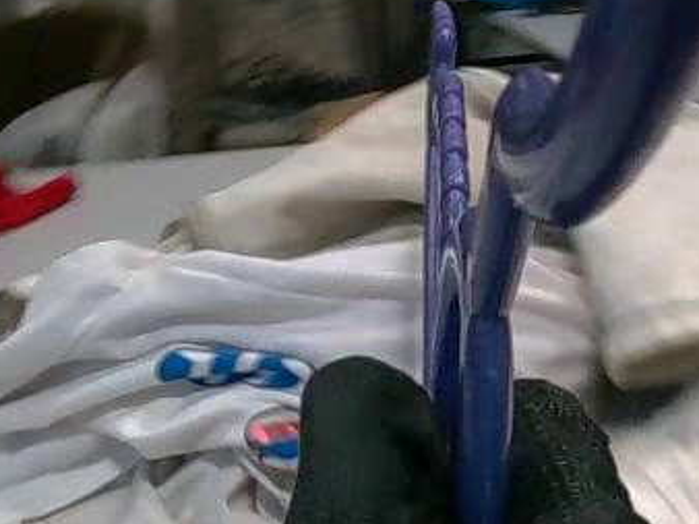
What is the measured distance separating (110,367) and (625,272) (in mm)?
170

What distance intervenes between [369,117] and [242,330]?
12.5 centimetres

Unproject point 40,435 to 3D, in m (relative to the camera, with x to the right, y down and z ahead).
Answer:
(-0.107, 0.061, 0.287)

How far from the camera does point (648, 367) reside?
253 millimetres

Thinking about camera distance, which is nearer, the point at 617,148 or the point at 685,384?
the point at 617,148

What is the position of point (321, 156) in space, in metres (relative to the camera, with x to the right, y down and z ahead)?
(-0.011, -0.041, 0.337)

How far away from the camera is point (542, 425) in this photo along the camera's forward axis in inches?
2.89

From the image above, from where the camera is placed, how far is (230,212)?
32.7cm

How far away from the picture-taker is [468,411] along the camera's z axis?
0.07 metres

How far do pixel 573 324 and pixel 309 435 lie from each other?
0.21m

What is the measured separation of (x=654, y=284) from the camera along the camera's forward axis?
260 millimetres

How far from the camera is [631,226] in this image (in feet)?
0.92

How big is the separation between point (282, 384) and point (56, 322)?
0.275 ft

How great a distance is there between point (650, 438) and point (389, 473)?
20.5 cm

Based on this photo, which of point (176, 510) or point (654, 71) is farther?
point (176, 510)

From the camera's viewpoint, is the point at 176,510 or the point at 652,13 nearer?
the point at 652,13

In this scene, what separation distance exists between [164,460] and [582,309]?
14.3cm

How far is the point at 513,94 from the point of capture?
64 millimetres

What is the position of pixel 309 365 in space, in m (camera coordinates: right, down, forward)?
(-0.012, 0.032, 0.252)

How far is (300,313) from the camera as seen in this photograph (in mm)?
267

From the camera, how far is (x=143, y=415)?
0.857 feet
